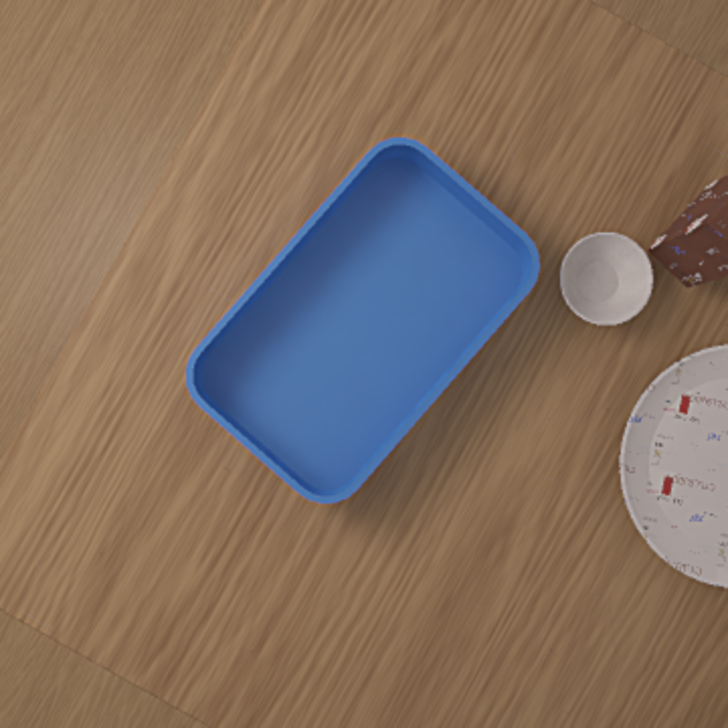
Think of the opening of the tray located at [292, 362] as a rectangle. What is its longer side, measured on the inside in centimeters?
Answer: 29.1 centimeters
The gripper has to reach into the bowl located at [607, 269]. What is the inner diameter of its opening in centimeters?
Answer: 8.1 centimeters
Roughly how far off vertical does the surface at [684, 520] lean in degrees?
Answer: 89 deg
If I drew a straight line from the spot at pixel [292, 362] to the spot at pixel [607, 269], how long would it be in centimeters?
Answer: 30.8 centimeters
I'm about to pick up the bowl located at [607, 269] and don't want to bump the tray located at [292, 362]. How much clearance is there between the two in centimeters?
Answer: 2.4 centimeters
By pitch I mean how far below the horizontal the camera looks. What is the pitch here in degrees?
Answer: 88 deg
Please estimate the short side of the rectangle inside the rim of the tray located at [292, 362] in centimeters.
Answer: 17.6 centimeters
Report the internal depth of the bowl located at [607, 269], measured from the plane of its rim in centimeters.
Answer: 2.6 centimeters
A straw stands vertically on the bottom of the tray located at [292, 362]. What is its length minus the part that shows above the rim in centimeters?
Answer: 4.9 centimeters
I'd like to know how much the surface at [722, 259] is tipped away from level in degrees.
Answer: 90 deg
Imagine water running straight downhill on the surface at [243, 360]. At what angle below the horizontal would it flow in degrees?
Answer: 0 deg
